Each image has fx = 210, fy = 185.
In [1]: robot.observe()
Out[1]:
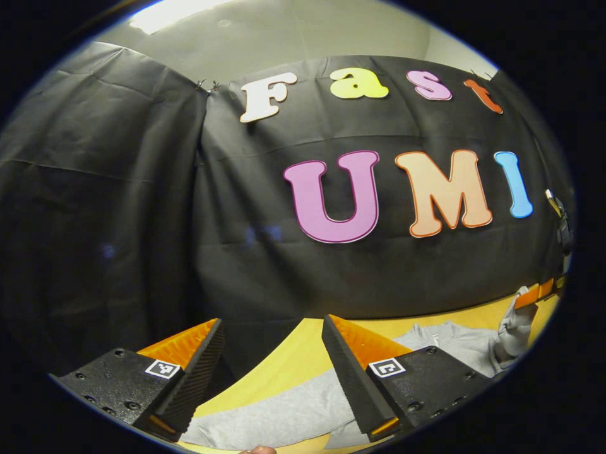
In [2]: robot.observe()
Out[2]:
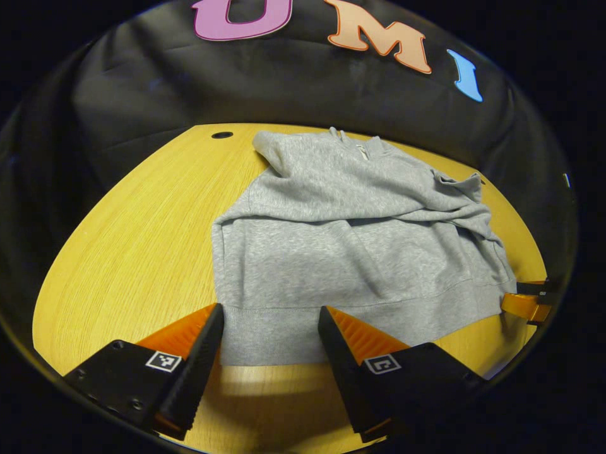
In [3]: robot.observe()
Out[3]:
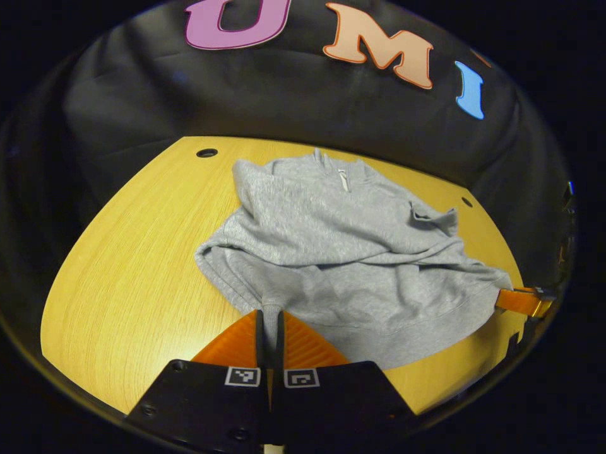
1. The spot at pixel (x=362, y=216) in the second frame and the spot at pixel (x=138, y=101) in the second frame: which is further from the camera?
spot at pixel (x=138, y=101) in the second frame
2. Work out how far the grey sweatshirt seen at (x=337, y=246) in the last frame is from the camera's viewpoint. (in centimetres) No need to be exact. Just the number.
24
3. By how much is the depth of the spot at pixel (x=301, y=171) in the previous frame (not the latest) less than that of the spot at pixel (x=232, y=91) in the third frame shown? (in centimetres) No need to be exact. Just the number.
17
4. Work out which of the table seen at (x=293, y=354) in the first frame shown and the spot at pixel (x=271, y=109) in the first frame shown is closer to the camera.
table seen at (x=293, y=354) in the first frame shown
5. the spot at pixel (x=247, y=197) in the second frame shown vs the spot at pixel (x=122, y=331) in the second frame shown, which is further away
spot at pixel (x=247, y=197) in the second frame shown
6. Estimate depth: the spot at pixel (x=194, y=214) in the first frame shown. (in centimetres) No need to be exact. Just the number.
69
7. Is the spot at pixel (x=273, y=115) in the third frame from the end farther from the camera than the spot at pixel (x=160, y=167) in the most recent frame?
Yes.
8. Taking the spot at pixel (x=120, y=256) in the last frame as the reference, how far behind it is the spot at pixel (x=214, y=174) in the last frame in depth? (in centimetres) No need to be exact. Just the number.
17
